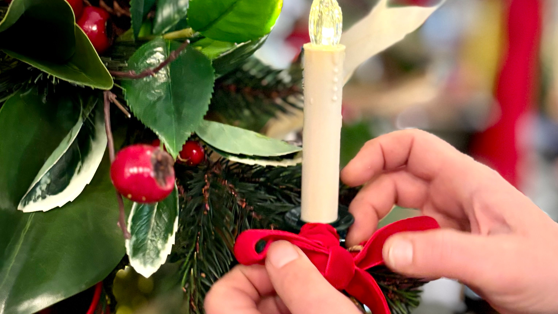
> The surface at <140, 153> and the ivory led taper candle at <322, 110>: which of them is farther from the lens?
The ivory led taper candle at <322, 110> is the farther one.
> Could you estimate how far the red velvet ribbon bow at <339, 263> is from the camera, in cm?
43.1 cm from the camera.
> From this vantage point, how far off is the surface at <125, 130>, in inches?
The surface at <125, 130> sits about 18.2 in away.
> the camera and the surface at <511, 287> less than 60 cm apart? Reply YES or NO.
YES
